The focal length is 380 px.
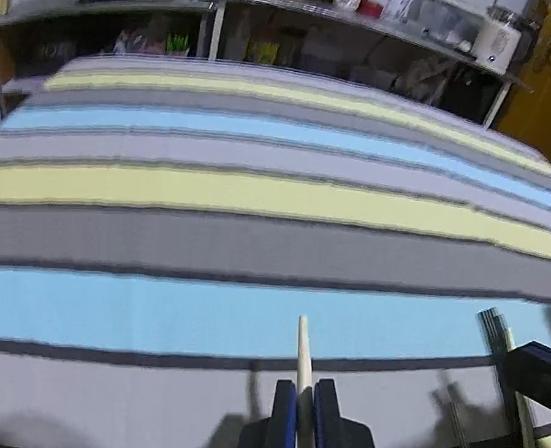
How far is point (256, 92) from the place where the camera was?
0.40 meters

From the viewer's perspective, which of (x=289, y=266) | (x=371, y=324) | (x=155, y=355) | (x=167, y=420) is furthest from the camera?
(x=289, y=266)

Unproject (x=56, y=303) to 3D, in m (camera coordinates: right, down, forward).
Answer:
(-0.109, 0.034, 0.162)

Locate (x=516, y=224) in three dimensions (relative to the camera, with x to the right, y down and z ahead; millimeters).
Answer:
(232, -9, 314)

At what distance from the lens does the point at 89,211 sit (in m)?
0.21

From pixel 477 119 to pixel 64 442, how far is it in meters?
1.53

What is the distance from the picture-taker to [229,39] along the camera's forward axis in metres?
1.25

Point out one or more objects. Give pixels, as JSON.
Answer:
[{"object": "pale wooden chopstick", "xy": [305, 357]}]

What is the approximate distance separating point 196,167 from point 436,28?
1342mm

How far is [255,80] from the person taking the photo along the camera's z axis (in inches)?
16.71

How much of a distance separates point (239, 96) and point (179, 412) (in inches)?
12.61

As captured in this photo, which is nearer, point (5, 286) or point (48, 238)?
point (5, 286)

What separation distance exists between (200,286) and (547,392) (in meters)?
0.17

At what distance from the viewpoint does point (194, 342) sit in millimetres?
163

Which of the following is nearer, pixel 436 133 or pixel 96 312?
pixel 96 312

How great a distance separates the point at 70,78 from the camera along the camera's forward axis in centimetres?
37.0

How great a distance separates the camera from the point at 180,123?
314mm

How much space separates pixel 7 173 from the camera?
0.747ft
